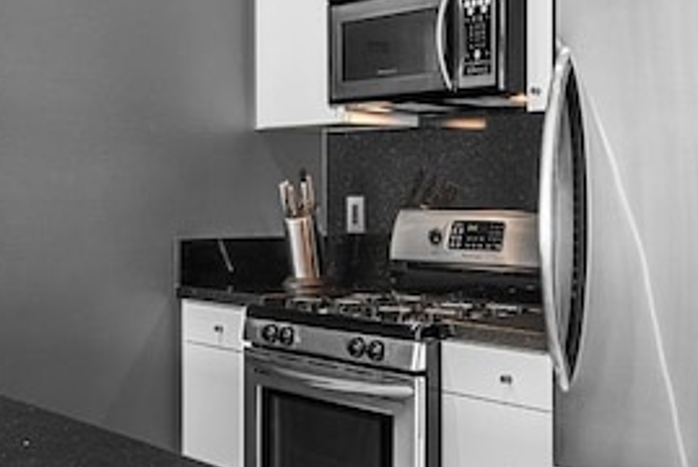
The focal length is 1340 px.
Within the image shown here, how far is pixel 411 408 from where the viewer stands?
3.06 meters

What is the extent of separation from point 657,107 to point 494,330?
29.9 inches

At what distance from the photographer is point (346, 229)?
13.7ft

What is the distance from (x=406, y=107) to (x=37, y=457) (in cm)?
229

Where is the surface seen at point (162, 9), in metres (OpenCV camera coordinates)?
(-0.53, -0.64, 3.85)

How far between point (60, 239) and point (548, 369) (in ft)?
5.02

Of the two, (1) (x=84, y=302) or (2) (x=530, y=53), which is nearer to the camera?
(2) (x=530, y=53)

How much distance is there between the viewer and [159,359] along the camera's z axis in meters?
3.89

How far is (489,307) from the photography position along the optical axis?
3.35 metres

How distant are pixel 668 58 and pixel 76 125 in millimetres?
1927

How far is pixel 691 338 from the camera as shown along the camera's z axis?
2.22 meters

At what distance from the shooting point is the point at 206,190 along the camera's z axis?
396 centimetres

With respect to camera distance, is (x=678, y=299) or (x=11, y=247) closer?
(x=678, y=299)

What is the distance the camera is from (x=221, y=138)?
3.99 m

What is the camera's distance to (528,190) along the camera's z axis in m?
3.57

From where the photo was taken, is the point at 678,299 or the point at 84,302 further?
the point at 84,302

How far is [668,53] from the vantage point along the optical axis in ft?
7.38

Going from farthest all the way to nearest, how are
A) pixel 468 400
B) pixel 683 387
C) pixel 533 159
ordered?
1. pixel 533 159
2. pixel 468 400
3. pixel 683 387

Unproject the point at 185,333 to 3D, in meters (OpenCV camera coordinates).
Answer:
(-0.48, 0.29, 3.90)

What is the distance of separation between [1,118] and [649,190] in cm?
192

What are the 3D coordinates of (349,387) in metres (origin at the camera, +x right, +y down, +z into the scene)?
(0.00, 0.37, 3.20)

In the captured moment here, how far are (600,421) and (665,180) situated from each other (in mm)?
447

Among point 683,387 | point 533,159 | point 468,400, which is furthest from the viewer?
point 533,159
